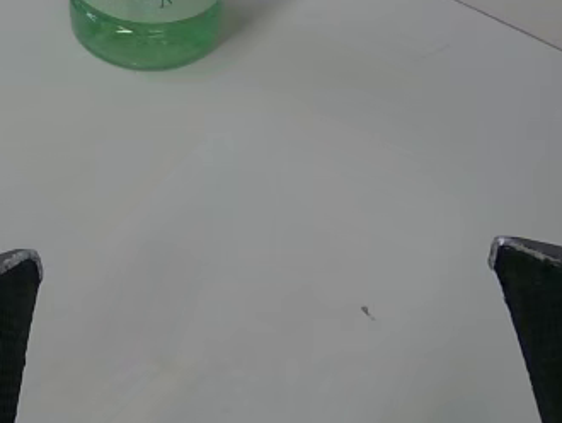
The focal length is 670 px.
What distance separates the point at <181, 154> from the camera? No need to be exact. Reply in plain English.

The estimated depth of the point at <181, 154> from the camera is 24 centimetres.

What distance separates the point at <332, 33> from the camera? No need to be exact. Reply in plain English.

The estimated depth of the point at <332, 33> from the camera is 30 centimetres.

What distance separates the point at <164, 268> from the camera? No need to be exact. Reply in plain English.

The estimated depth of the point at <164, 268> from the camera is 21 centimetres.

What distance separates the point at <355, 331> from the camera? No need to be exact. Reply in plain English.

The estimated depth of the point at <355, 331> from the camera is 20 centimetres.

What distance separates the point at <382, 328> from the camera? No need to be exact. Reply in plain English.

The estimated depth of the point at <382, 328> from the camera is 21 centimetres.

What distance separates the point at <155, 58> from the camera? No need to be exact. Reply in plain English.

The estimated depth of the point at <155, 58> from the camera is 26 centimetres.

